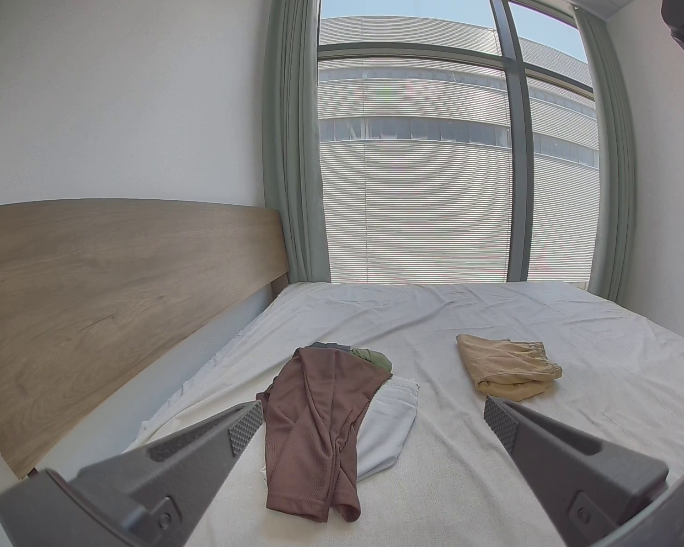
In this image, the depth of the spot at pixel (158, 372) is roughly 50.0 cm.
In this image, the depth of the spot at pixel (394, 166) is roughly 145.2 cm.
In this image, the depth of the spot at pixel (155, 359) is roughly 48.7 cm.
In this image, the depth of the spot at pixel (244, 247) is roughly 101.1 cm.
